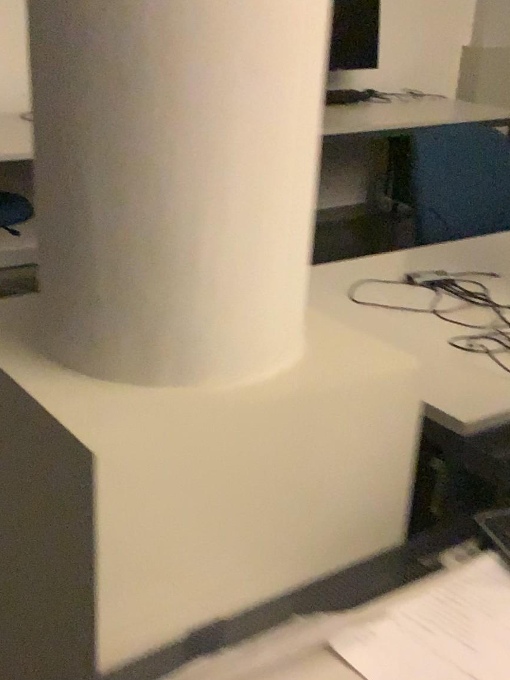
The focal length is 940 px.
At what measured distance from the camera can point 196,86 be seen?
95cm

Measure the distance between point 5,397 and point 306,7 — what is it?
1.80 ft

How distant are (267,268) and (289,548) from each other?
13.7 inches

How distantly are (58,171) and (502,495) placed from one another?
946mm

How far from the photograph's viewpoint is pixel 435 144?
267cm

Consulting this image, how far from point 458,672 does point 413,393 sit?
50 cm

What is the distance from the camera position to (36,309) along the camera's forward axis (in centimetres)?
118

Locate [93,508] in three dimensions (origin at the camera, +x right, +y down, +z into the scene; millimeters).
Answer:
(-166, 173, 960)

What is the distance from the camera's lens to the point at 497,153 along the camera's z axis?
9.16 ft

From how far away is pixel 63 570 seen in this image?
105 centimetres

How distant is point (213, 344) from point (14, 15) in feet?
11.4

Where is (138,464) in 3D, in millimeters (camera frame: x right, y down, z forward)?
(-121, 129, 973)

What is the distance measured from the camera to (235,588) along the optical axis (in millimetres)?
1116

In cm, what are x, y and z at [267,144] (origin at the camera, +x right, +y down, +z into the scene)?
(1, -21, 100)

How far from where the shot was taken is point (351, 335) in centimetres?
125

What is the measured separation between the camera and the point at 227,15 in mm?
930

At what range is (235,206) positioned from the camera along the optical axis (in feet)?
3.33

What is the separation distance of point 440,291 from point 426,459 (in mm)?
607
